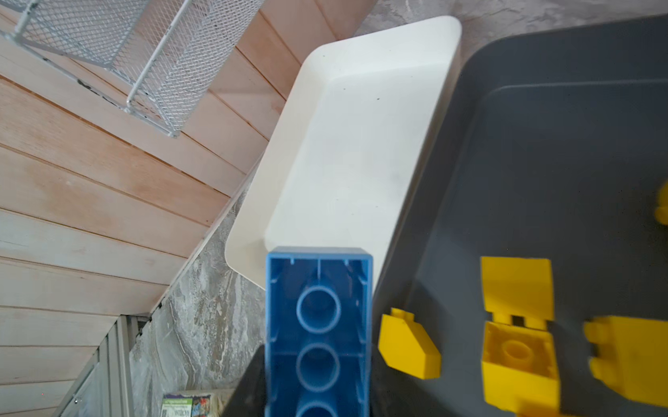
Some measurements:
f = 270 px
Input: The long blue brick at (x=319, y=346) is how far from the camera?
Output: 2.9 in.
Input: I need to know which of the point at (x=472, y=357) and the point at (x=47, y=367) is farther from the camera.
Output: The point at (x=47, y=367).
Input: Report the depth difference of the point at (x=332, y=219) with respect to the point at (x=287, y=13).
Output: -4.0 in.
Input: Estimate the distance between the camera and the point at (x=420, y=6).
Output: 12.6 in.
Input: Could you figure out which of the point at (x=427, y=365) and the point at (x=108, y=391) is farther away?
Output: The point at (x=108, y=391).
